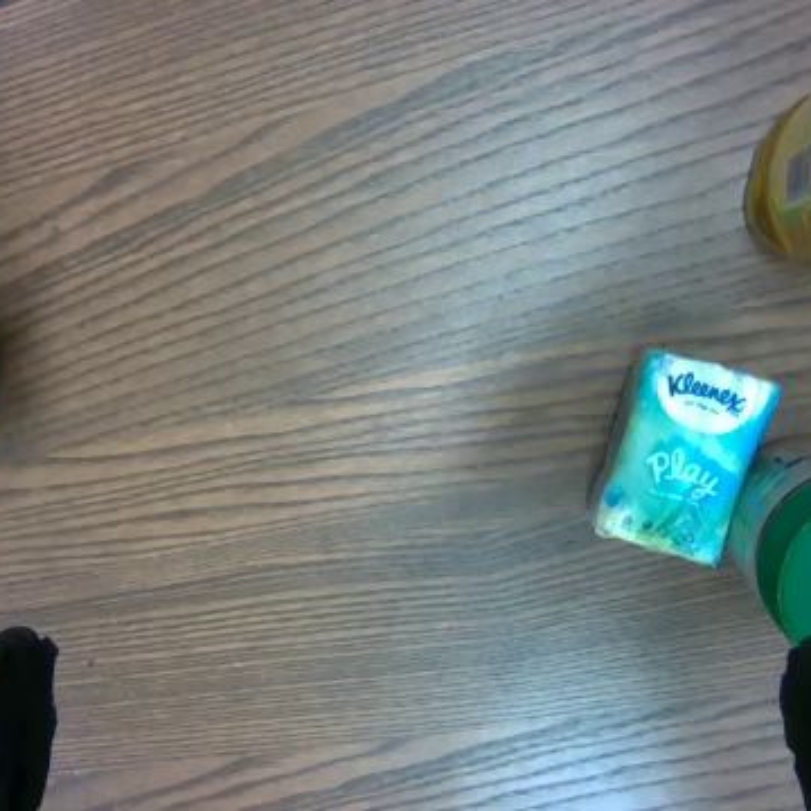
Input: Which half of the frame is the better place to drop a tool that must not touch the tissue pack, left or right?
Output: left
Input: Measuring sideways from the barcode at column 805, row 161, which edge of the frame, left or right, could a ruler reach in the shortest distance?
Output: right
